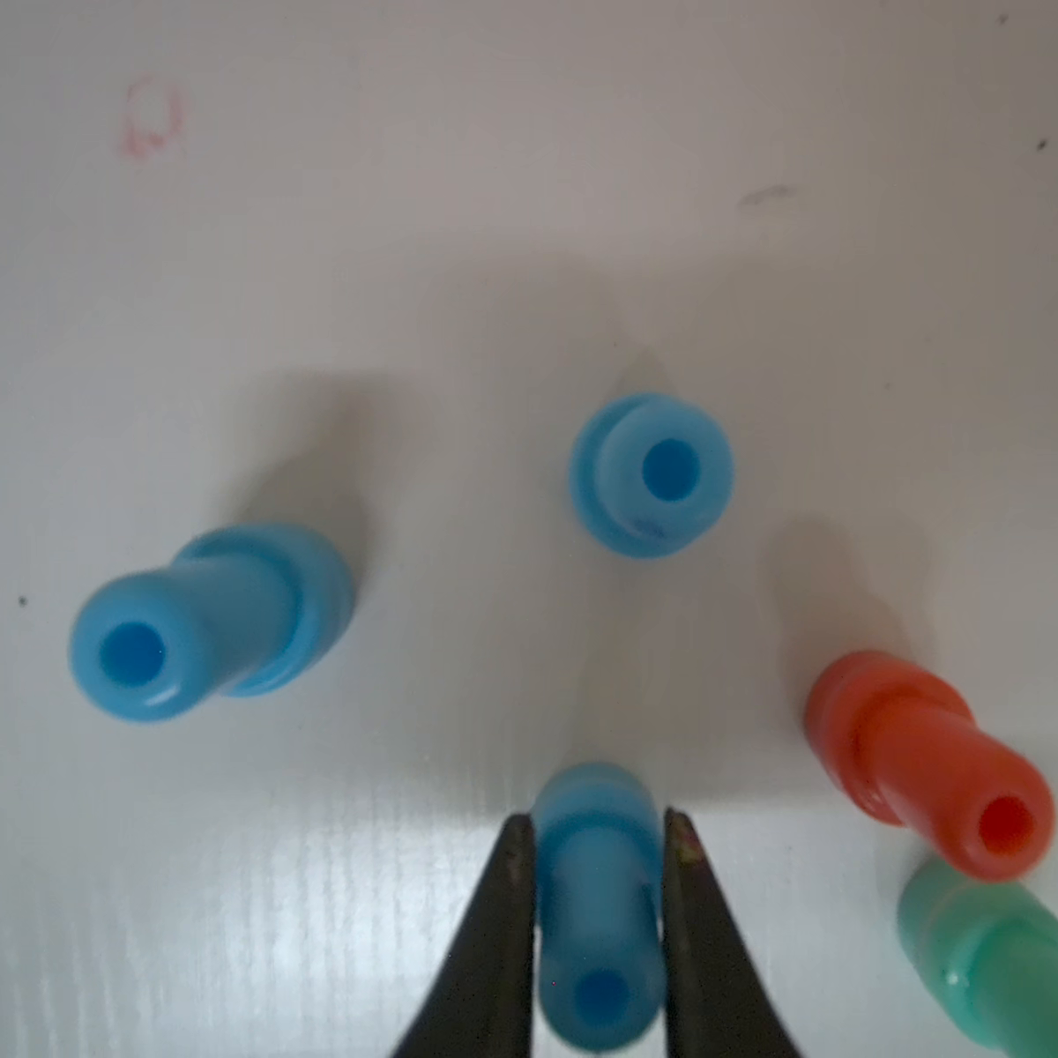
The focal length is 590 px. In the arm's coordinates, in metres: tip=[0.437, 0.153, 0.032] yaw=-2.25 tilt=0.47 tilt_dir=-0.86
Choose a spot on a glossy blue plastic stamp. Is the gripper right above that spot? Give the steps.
Glossy blue plastic stamp: at (596, 917)
Spot straight below the gripper: (603, 856)
Offset right in the picture ~ -0.003 m
Offset up in the picture ~ -0.001 m
Picture right, in the arm's axes = (cos(yaw), sin(yaw)) = (cos(-2.25), sin(-2.25)) = (-0.628, -0.778)
Picture up, in the arm's axes = (-sin(yaw), cos(yaw)) = (0.778, -0.628)
Move = offset right * picture right + offset up * picture up = -0.003 * (-0.628, -0.778) + (-0.001) * (0.778, -0.628) = (0.001, 0.003) m
New position = tip + move = (0.437, 0.153) + (0.001, 0.003) = (0.438, 0.156) m
Distance to move = sqrt(0.001**2 + 0.003**2) = 0.003 m
Lined up (within 0.02 m)? 0.003 < 0.02, so yes
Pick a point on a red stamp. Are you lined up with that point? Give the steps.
Red stamp: at (926, 760)
Spot straight below the gripper: (603, 856)
Offset right in the picture ~ 0.051 m
Offset up in the picture ~ 0.015 m
Picture right, in the arm's axes = (cos(yaw), sin(yaw)) = (cos(-2.25), sin(-2.25)) = (-0.628, -0.778)
Picture up, in the arm's axes = (-sin(yaw), cos(yaw)) = (0.778, -0.628)
Move = offset right * picture right + offset up * picture up = 0.051 * (-0.628, -0.778) + 0.015 * (0.778, -0.628) = (-0.020, -0.049) m
New position = tip + move = (0.437, 0.153) + (-0.020, -0.049) = (0.417, 0.104) m
Distance to move = sqrt((-0.020)**2 + (-0.049)**2) = 0.053 m
Lined up (within 0.02 m)? 0.053 >= 0.02, so no
